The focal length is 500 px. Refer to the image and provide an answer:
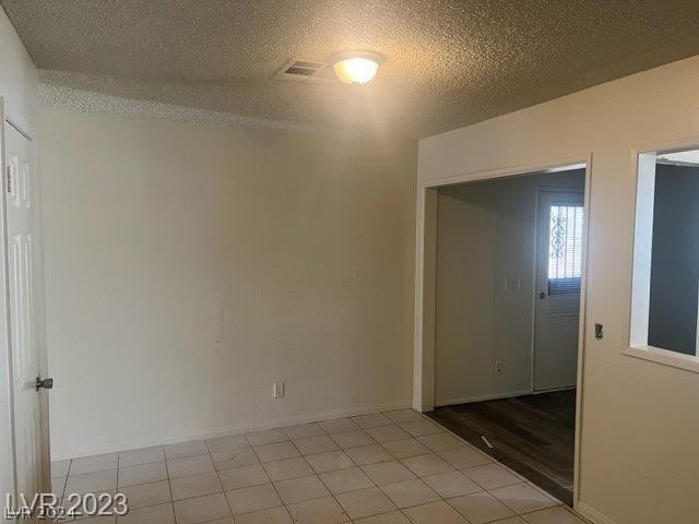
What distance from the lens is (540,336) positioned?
484cm

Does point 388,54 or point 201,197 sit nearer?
point 388,54

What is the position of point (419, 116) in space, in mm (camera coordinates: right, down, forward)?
(481, -996, 3428)

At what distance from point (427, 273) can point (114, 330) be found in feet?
8.15

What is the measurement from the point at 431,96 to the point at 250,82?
1037 mm

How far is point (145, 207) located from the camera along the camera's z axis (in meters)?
3.56

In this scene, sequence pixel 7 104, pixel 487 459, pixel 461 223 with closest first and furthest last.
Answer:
pixel 7 104
pixel 487 459
pixel 461 223

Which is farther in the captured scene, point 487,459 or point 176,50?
point 487,459

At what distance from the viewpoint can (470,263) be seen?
4508 mm

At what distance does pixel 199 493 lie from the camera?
302 centimetres

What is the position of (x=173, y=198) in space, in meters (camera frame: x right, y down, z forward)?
(-1.27, -0.46, 3.62)

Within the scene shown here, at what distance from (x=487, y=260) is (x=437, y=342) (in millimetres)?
879

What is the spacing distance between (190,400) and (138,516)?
1060 mm

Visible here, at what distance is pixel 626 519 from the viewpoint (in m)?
2.56

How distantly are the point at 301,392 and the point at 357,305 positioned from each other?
0.85 m

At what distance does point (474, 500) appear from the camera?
117 inches

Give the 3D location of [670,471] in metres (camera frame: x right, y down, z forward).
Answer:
(1.50, 0.98, 2.35)

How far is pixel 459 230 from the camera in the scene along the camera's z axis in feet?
14.6

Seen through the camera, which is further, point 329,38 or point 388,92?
point 388,92

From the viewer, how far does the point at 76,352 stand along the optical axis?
344cm

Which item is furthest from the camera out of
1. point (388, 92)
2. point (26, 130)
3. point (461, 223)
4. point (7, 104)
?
point (461, 223)

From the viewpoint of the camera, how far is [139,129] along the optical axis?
139 inches

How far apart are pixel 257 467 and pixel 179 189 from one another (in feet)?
6.62
